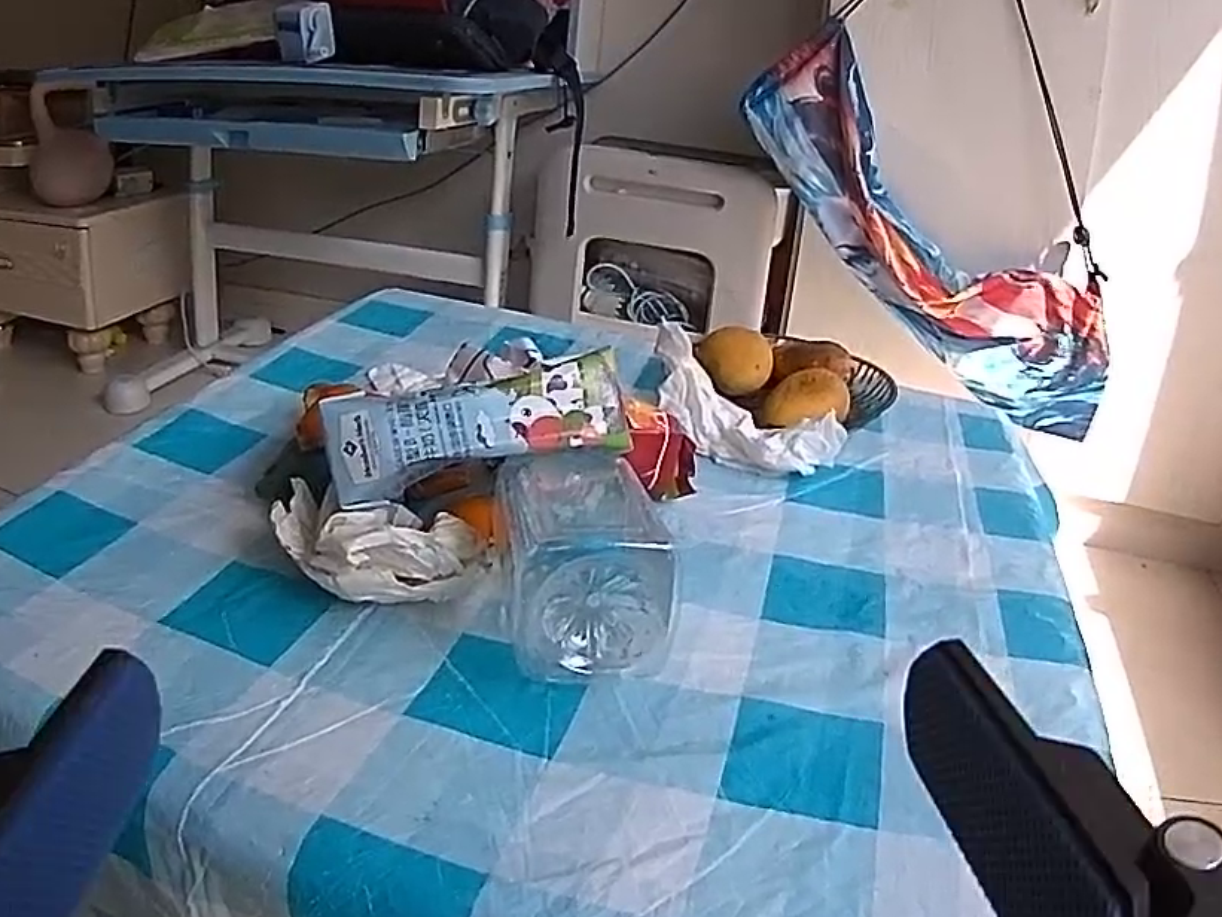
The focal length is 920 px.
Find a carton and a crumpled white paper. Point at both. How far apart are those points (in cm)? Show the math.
Carton: pixel (481, 426), depth ~ 36.0 cm
Crumpled white paper: pixel (384, 560), depth ~ 33.1 cm
Gap in the image plane ~ 5.9 cm
Depth gap = 36.0 - 33.1 = 2.9 cm
Total distance = sqrt(gap in the image plane**2 + depth gap**2) = sqrt(5.9**2 + 2.9**2) = 6.6 cm
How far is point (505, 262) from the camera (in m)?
1.44
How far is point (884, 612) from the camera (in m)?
0.37
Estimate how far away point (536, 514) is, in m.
0.32
